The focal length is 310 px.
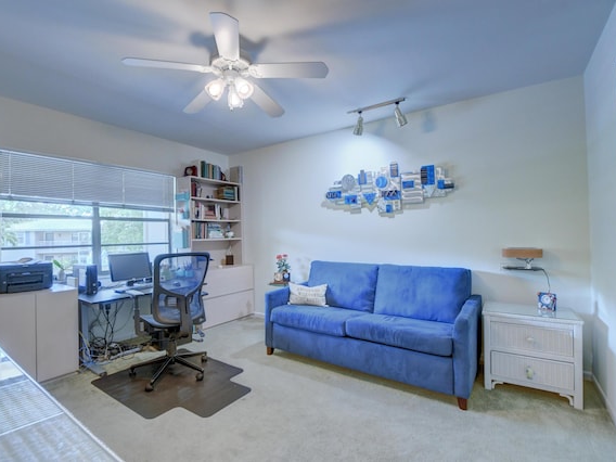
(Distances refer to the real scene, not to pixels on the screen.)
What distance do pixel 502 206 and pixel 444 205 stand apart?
51cm

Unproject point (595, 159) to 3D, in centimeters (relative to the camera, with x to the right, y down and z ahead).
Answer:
(218, -54, 243)

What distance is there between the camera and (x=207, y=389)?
2.51 m

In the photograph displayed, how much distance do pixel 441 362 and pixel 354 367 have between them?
74 centimetres

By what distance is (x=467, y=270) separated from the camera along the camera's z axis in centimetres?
296

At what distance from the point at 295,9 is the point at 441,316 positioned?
2618 mm

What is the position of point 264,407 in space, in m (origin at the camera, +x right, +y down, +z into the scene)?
(-0.32, 1.28, 2.27)

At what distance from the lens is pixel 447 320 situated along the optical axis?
279cm

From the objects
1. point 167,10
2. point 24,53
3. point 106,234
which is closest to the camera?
point 167,10

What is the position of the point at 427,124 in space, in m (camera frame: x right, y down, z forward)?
(1.26, -1.13, 3.34)

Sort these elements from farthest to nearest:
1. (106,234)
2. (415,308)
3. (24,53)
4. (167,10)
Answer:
(106,234) → (415,308) → (24,53) → (167,10)

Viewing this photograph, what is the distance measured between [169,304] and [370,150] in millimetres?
2703

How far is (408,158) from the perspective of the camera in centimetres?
345

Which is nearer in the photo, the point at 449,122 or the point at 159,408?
the point at 159,408

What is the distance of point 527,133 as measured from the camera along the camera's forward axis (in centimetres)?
288

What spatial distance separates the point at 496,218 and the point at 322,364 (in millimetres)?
2164

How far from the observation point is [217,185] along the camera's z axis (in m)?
4.77

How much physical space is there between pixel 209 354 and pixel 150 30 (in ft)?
9.36

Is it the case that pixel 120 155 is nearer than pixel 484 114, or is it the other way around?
pixel 484 114

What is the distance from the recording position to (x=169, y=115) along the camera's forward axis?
3.28 metres

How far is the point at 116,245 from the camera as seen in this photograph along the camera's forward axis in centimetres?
365

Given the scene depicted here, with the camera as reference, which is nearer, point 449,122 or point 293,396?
point 293,396

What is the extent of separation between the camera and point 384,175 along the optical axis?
356 cm
